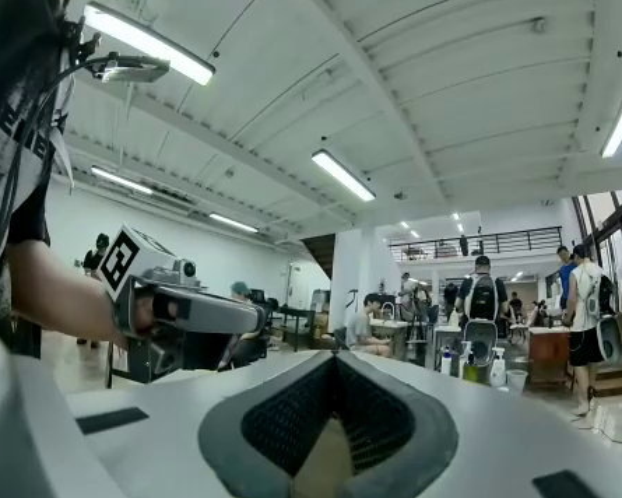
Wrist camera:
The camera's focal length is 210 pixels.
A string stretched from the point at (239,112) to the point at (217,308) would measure 249 centimeters.
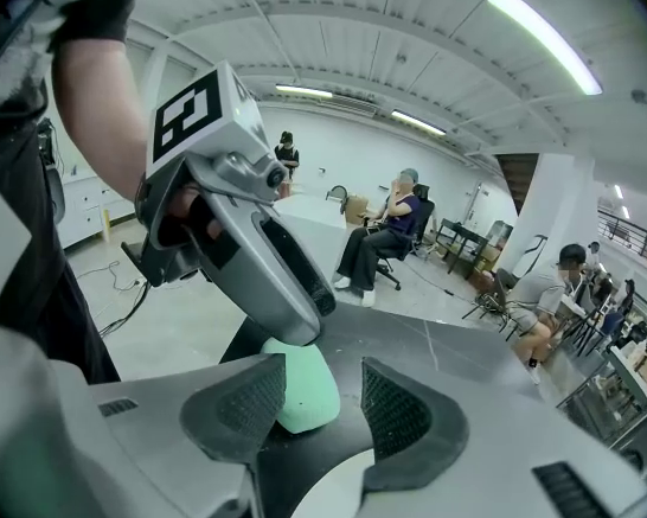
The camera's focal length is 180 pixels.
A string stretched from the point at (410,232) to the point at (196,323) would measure 191 centimeters.
